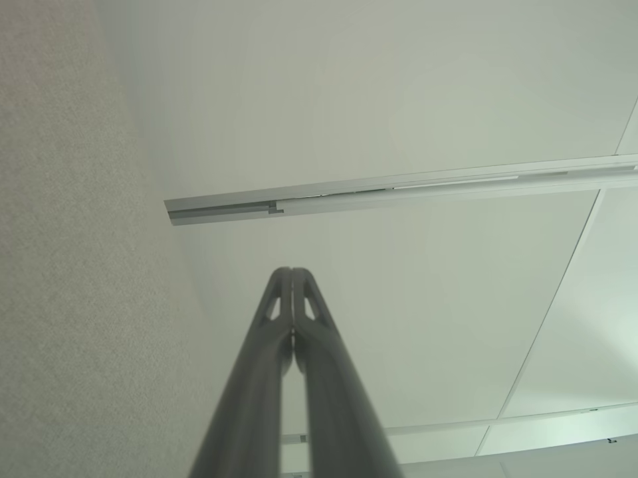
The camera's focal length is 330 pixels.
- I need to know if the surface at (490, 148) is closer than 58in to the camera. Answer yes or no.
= Yes
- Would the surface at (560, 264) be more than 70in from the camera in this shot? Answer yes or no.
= No
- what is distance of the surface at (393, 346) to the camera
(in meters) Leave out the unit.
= 1.040
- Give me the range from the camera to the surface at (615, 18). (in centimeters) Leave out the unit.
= 66.4
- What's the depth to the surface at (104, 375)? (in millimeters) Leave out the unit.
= 208
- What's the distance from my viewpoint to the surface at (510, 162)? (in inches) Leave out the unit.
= 30.9
